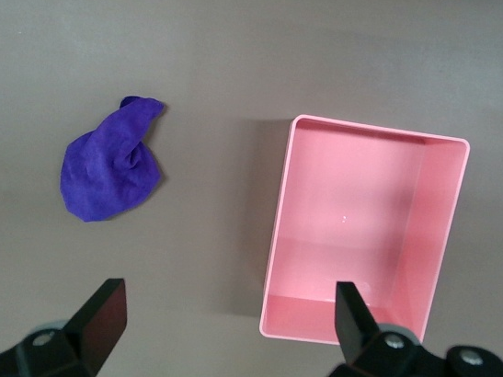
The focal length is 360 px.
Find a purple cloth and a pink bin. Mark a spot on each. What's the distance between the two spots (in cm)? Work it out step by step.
Purple cloth: at (110, 165), depth: about 52.7 cm
Pink bin: at (274, 240), depth: about 51.5 cm
Gap across the image: about 26.6 cm
Depth gap = 52.7 - 51.5 = 1.2 cm
Distance = sqrt(gap across the image^2 + depth gap^2) = sqrt(26.6^2 + 1.2^2) = 26.6 cm
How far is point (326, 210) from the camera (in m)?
0.583
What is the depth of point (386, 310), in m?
0.602
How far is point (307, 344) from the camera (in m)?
0.623
